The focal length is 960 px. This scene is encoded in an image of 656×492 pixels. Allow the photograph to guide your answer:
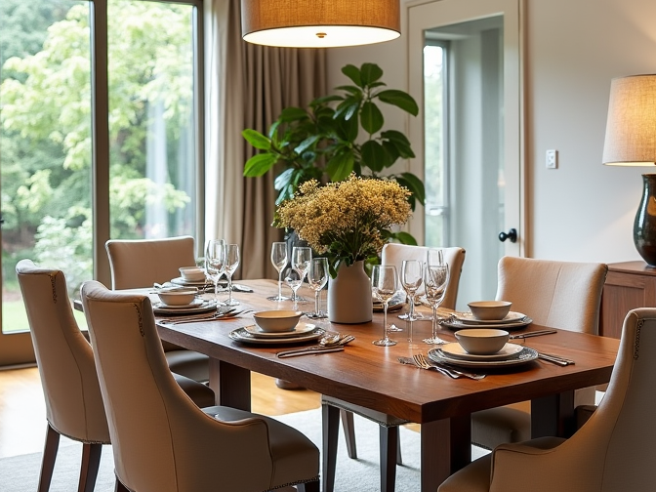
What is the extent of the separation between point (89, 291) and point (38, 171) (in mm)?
3913

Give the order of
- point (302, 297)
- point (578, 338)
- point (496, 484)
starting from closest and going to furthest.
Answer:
1. point (496, 484)
2. point (578, 338)
3. point (302, 297)

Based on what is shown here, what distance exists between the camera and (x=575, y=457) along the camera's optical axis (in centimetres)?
207

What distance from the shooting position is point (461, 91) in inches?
222

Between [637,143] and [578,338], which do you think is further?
[637,143]

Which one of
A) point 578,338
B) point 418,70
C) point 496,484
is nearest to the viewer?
point 496,484

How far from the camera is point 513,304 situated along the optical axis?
3462 mm

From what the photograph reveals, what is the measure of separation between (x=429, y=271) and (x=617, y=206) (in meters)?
2.27

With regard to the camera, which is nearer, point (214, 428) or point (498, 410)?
point (214, 428)

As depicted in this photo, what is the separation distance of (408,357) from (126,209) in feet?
14.1

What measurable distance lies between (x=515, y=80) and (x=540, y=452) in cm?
338

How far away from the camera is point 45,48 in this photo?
6226 millimetres

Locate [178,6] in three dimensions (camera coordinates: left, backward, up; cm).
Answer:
(100, -665, 161)

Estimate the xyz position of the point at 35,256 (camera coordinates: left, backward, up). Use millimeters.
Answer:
(1856, -6280, -69)

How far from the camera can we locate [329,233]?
3014mm

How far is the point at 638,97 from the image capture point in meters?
3.95

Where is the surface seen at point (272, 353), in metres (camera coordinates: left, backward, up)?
(0.15, -2.64, -0.30)

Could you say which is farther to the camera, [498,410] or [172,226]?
[172,226]

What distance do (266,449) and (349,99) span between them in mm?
3411

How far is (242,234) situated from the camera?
669 centimetres

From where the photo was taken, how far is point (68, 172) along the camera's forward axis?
6339mm

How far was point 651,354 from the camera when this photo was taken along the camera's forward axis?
6.65ft

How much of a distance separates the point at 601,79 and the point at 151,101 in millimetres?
3144
